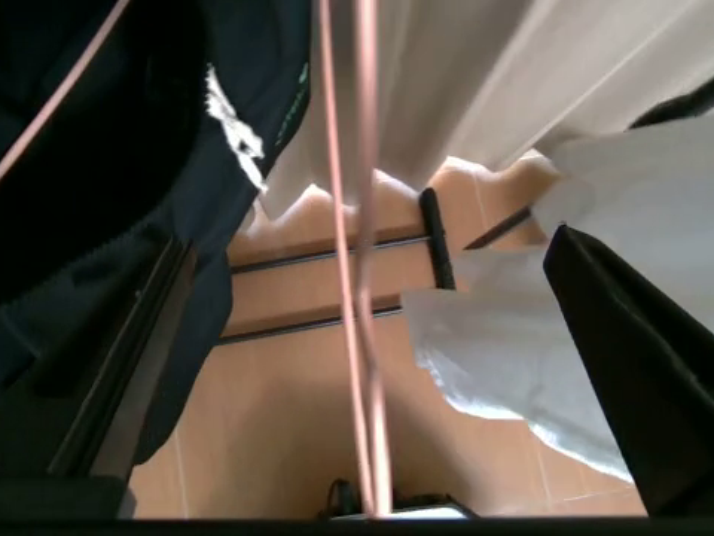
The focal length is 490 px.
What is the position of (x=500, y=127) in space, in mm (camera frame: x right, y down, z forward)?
(316, -312, 1093)

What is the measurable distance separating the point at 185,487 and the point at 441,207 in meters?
0.934

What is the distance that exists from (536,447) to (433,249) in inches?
21.31

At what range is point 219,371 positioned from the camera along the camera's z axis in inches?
46.55

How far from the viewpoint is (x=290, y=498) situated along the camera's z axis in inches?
44.45

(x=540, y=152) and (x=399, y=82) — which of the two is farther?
(x=540, y=152)

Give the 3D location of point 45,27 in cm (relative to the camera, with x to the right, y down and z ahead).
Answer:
(-13.7, -10.6, 20.7)

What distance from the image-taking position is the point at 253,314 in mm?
1214

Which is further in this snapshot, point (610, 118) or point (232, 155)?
point (610, 118)

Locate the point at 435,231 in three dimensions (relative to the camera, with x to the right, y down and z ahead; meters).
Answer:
(0.197, -0.094, 1.253)

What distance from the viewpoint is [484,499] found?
1.165 m

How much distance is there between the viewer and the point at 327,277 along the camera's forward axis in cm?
124.5

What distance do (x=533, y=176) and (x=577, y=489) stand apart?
2.596 ft

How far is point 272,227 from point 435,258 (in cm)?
42.5

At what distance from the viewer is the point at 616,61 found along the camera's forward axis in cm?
79.7

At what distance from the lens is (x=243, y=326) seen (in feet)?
3.955

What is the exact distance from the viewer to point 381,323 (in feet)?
4.015

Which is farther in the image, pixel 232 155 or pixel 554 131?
pixel 554 131

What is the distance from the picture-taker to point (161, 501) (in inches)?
43.63

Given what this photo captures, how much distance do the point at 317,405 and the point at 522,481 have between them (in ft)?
1.715

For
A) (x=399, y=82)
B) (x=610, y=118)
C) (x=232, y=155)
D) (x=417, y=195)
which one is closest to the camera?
(x=232, y=155)

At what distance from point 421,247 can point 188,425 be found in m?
0.726

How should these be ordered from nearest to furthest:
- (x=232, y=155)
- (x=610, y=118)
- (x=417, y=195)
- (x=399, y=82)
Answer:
(x=232, y=155) < (x=399, y=82) < (x=610, y=118) < (x=417, y=195)
